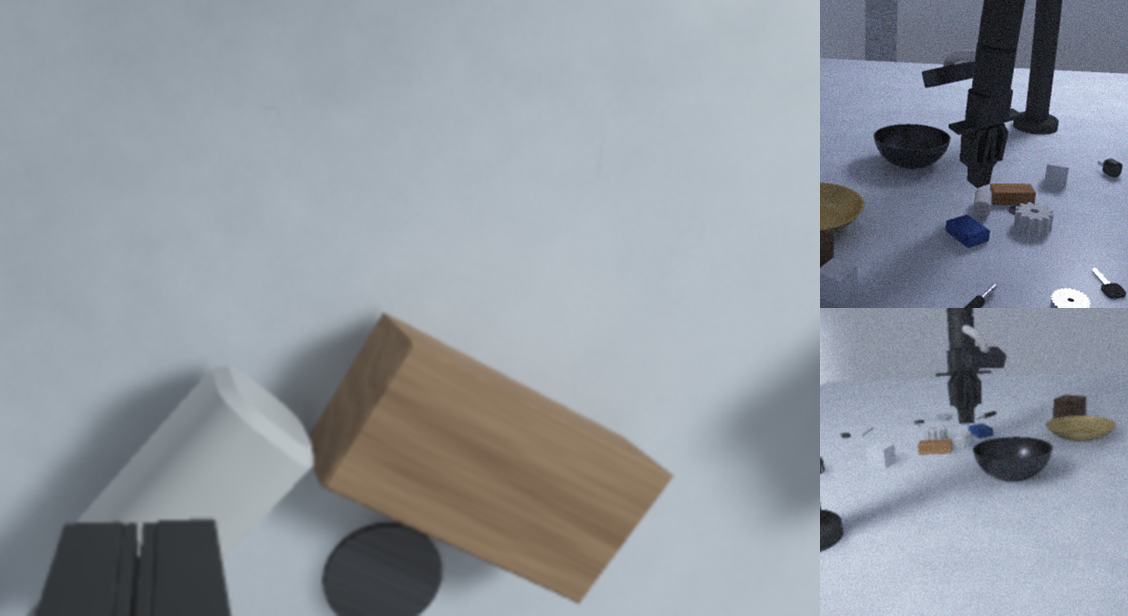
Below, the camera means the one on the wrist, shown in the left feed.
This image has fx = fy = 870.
[request] The block at pixel <480, 461>: less than 23cm from camera?
[reply] yes
[request] What's the depth of the surface at <388, 154> in this frame?
[reply] 16.1cm
[request] Roughly how much farther back than the charger at pixel <211, 464> is the surface at <574, 451>?
[reply] 2.4cm
